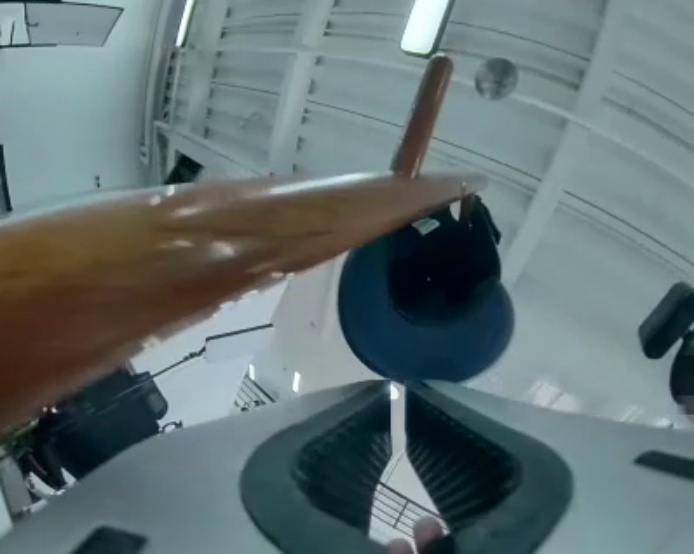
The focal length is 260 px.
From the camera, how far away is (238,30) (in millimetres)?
2104

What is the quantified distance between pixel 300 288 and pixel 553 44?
7.255 meters

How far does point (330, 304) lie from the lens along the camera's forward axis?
7086 mm

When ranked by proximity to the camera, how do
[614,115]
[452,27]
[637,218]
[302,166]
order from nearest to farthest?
[614,115]
[637,218]
[452,27]
[302,166]

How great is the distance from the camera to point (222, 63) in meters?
2.361

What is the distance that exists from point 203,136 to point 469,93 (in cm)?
312.7

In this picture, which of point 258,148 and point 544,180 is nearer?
point 544,180

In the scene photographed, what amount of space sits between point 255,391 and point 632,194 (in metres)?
8.411

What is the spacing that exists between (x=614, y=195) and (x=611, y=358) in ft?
3.071

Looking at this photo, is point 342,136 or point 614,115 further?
point 342,136

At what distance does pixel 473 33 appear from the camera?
103.8 centimetres

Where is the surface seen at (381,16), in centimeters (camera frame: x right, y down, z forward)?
(15.6, -179.3, 131.2)

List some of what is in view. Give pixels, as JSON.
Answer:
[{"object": "cap", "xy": [426, 297]}]

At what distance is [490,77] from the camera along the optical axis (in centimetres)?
83.1

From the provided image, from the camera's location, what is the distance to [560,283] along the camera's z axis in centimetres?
123.8

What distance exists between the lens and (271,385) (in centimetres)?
818.2

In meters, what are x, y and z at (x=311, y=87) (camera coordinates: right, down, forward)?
(-0.340, -1.506, 1.831)

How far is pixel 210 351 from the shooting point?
4.702ft
